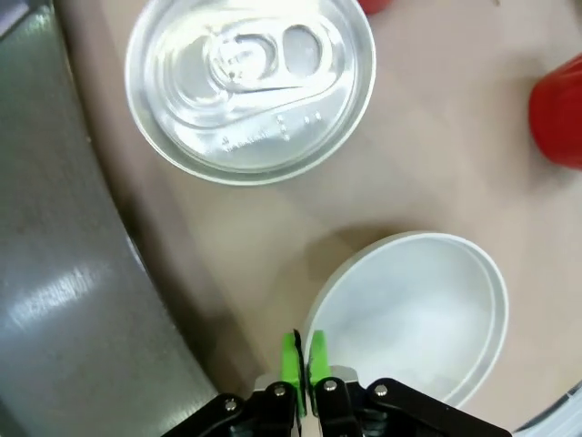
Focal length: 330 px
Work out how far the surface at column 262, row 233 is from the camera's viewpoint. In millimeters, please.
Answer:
Around 178mm.
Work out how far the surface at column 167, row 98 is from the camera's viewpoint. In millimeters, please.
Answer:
Around 116mm.
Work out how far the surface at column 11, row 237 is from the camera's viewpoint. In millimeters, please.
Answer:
Around 173mm.
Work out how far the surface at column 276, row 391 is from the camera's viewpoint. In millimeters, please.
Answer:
Around 110mm.
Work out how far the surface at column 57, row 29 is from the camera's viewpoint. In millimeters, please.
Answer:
Around 148mm.
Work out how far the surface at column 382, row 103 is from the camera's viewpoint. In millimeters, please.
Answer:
Around 166mm.
